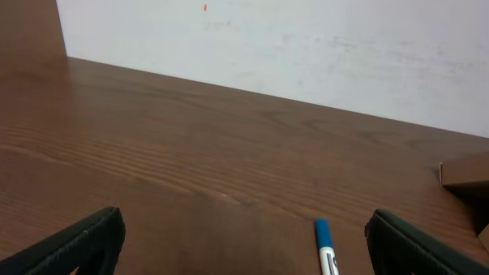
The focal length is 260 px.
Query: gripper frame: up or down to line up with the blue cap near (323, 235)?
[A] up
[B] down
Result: B
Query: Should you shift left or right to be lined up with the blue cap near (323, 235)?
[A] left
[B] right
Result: B
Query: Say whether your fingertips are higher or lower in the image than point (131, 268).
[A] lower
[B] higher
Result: B
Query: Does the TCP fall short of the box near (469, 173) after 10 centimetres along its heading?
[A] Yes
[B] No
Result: A
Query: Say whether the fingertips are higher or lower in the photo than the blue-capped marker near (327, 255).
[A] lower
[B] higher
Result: B
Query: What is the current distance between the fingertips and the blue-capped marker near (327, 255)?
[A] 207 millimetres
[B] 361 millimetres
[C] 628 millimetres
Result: A
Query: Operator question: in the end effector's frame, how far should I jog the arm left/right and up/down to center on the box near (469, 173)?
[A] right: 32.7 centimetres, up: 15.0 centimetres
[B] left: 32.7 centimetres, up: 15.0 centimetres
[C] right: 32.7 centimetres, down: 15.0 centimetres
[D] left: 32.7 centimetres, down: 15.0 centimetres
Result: C
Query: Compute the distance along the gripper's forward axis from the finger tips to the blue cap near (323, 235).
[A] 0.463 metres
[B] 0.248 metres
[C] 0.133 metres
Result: C
